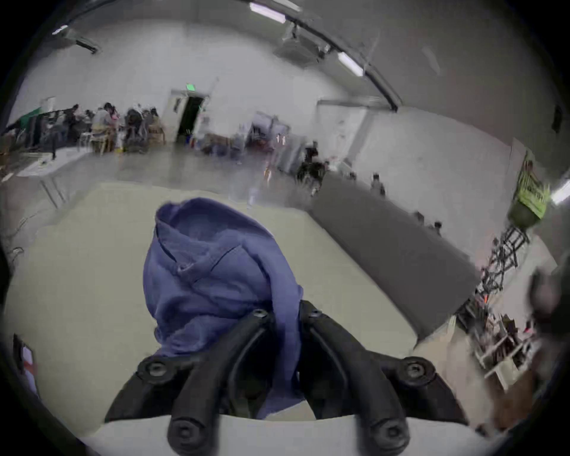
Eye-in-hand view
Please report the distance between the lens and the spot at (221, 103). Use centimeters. 494 centimeters.
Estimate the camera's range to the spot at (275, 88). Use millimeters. 5311 millimeters.
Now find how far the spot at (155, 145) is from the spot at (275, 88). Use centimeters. 504 centimeters.
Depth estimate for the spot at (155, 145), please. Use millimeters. 4066 millimeters.
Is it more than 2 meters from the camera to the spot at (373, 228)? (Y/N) N.
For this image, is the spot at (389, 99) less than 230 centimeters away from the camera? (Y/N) N.
